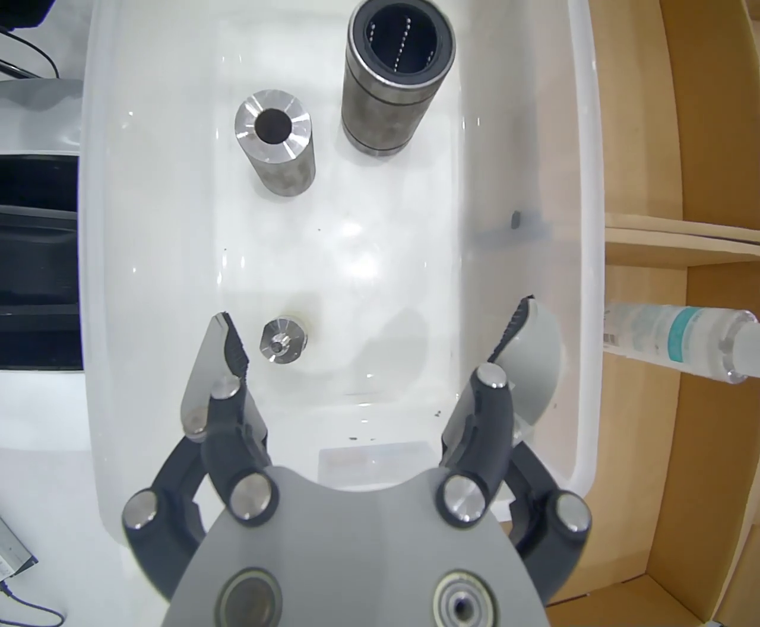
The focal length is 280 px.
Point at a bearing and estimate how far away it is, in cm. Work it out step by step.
Location: (395, 77)
Edge pixels: (344, 73), (443, 81)
Span in the image = √((443 - 344)² + (81 - 73)²) = 99 px
Real span ≈ 4.8 cm
Depth = focal length × real span / span in the image = 280 × 4.8 / 99 = 13.6 cm
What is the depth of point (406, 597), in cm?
4.4
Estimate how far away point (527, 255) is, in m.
0.145
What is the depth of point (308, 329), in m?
0.194
